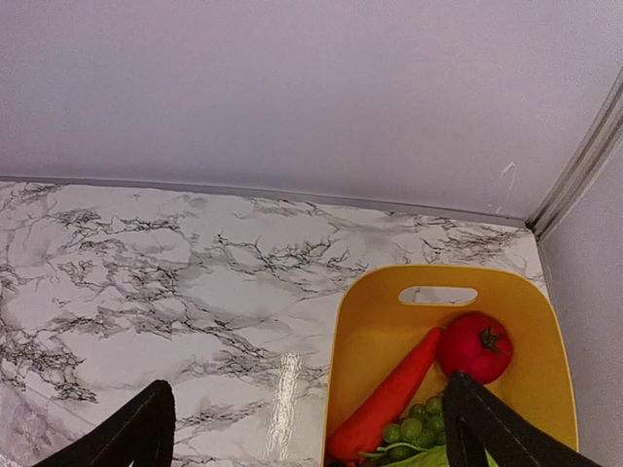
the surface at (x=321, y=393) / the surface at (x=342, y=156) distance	292 millimetres
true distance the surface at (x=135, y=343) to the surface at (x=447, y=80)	466 millimetres
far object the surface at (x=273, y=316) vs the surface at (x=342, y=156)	the surface at (x=342, y=156)
